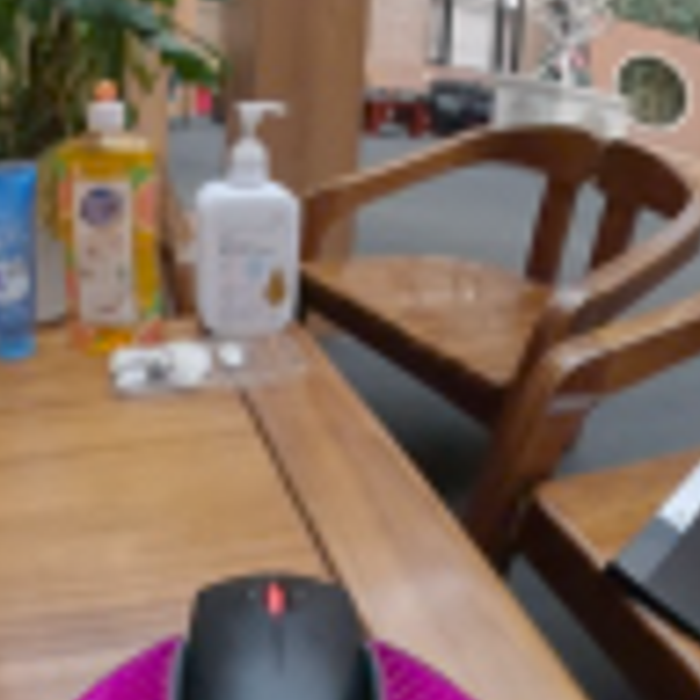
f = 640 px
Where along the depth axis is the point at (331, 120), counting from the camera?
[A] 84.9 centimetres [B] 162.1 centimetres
[B]

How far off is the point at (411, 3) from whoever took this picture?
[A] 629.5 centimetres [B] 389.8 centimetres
[A]

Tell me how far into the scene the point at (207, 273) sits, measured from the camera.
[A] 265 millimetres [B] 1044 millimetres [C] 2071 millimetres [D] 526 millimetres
[D]

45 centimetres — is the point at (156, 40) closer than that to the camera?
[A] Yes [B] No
[B]

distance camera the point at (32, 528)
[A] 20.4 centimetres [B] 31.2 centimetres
[B]

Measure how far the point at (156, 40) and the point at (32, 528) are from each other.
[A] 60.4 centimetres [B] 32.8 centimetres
[A]

